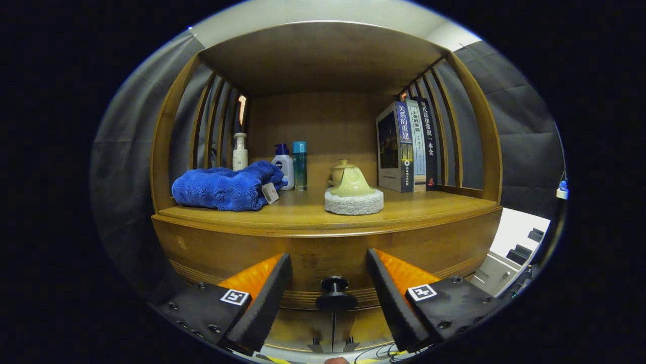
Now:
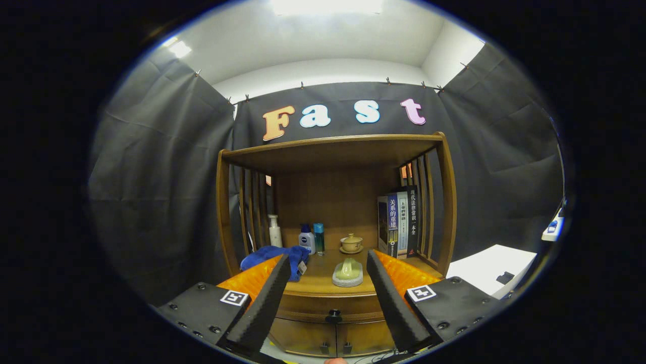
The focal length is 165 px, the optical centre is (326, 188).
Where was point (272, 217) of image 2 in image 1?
[239, 136]
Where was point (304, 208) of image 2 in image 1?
[282, 131]
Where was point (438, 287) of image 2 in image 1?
on the gripper
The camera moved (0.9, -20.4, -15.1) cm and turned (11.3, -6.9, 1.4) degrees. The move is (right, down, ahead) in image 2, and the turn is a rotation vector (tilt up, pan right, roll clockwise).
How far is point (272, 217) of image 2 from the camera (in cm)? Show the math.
In image 1: (239, 136)
Lens distortion: too large to triangulate
Depth by eye ≈ 60.0 cm
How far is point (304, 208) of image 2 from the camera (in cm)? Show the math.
In image 1: (282, 131)
Lens distortion: too large to triangulate
Depth by eye ≈ 69.9 cm
